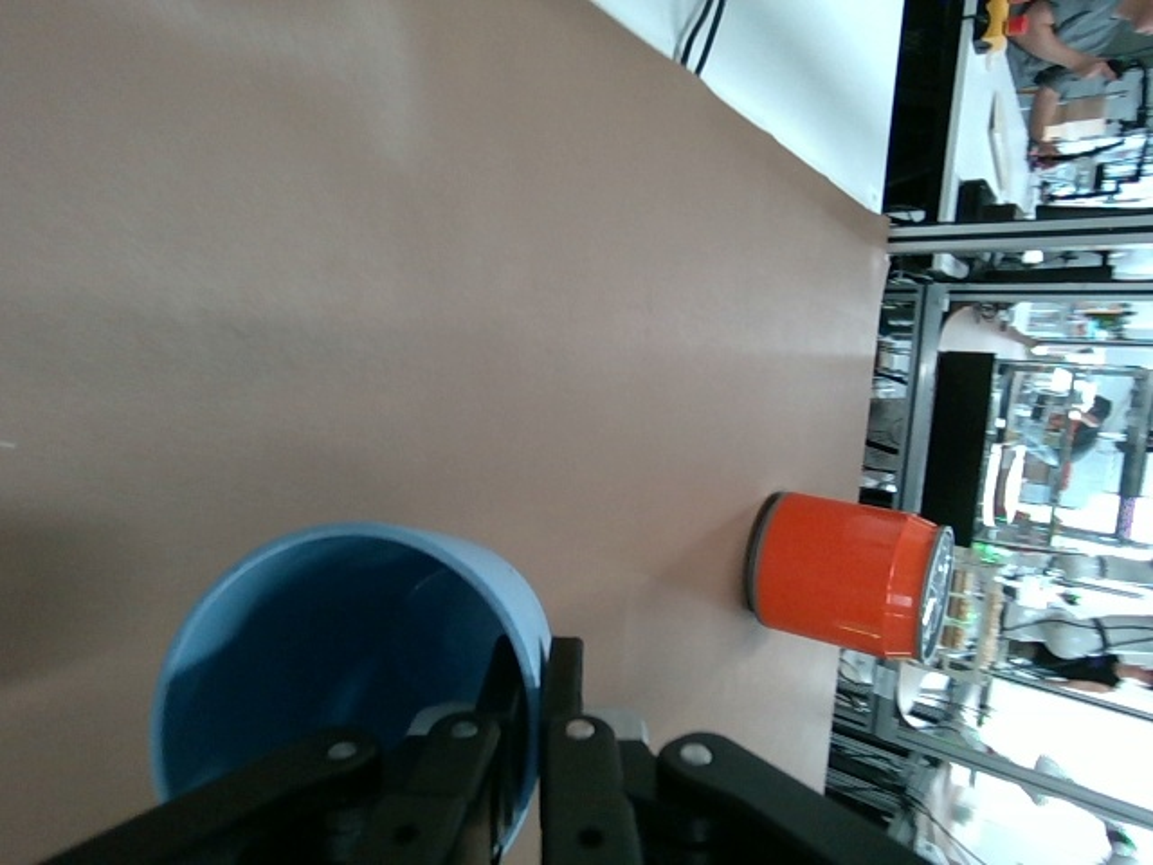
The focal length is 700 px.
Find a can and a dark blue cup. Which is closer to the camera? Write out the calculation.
Can: pixel (844, 577), depth ≈ 79.5 cm
Dark blue cup: pixel (344, 669), depth ≈ 19.8 cm
Comparison: 19.8 < 79.5
Closer to the camera: dark blue cup
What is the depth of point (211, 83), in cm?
30.6
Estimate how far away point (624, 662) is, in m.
0.657
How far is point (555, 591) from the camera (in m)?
0.556
